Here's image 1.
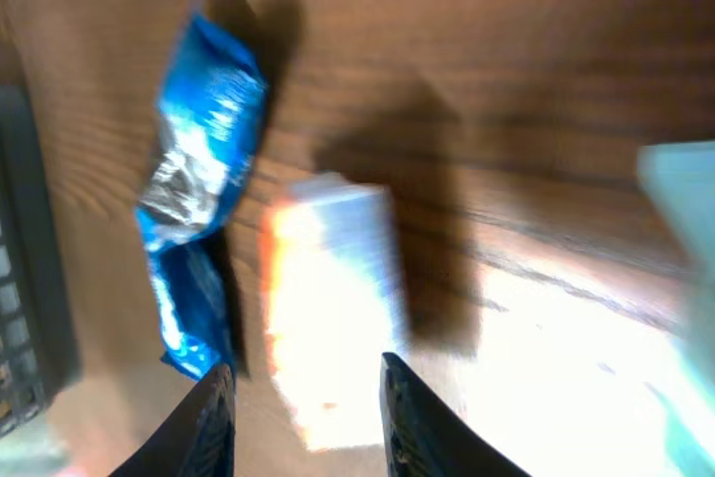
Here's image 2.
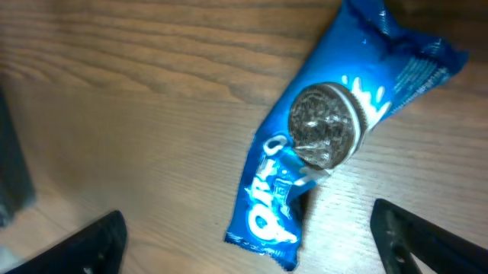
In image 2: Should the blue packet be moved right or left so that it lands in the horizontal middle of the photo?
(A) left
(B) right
A
